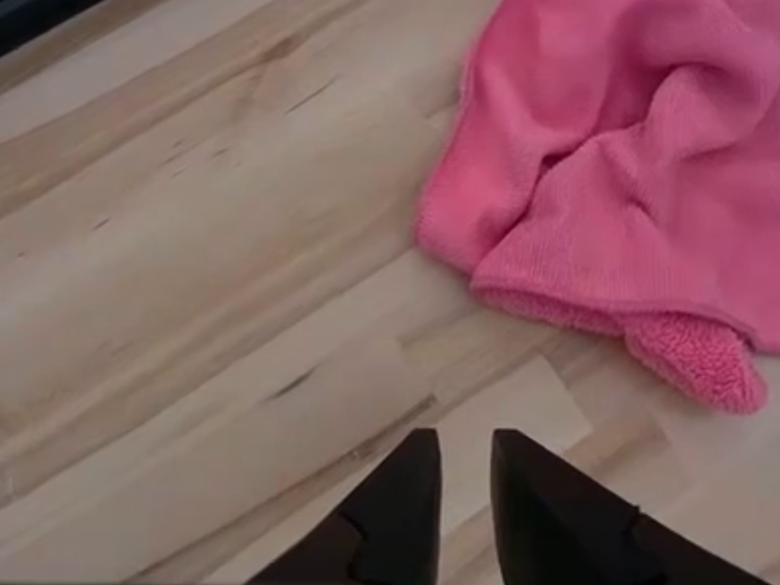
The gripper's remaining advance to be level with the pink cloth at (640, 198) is 182 millimeters.
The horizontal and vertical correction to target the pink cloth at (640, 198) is 87 millimeters to the right and 23 millimeters up.
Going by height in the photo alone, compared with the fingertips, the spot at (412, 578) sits lower.
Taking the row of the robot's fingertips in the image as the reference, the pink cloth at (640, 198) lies above it.
